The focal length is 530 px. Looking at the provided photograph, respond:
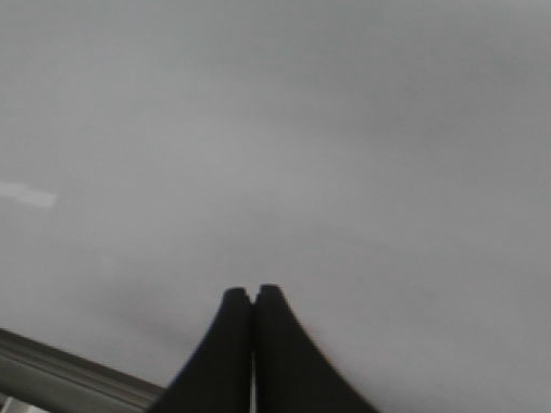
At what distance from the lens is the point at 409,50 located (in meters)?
0.171

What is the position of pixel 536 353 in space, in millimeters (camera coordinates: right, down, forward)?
(76, 43, 163)

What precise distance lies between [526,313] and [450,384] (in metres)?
0.031

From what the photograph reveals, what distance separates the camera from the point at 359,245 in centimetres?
17.1

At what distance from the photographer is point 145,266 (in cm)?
18.6

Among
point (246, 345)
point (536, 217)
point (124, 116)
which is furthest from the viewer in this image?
point (124, 116)

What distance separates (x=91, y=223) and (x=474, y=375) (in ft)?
0.443

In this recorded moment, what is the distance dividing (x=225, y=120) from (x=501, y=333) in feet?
0.355

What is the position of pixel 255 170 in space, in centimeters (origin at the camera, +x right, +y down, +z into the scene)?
(-0.7, -1.2, 17.7)

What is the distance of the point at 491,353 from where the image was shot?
165 mm

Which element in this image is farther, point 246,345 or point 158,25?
point 158,25

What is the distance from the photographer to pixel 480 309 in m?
0.165

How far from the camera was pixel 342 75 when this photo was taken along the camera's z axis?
172 mm

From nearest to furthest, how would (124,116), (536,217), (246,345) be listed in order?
(246,345) < (536,217) < (124,116)

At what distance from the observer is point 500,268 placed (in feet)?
0.536

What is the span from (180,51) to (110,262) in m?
0.078

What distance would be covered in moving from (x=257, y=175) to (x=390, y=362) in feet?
0.238

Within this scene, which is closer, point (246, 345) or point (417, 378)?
point (246, 345)

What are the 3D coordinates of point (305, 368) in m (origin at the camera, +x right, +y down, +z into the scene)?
(0.005, 0.024, 0.081)

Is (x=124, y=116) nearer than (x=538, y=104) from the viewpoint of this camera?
No

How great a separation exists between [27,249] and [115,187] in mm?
42

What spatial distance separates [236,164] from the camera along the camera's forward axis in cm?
17.8

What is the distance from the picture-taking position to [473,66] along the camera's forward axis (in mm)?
167
